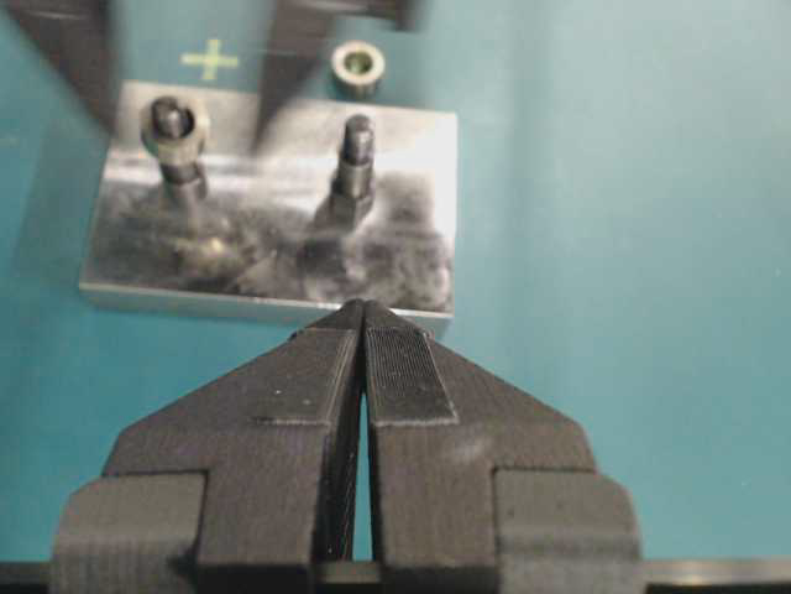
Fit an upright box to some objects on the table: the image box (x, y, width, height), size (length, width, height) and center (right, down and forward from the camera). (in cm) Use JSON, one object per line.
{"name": "metal block with pegs", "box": [80, 82, 377, 248], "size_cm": [14.9, 10.1, 8.0], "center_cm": [-4.7, -4.8, 31.7]}

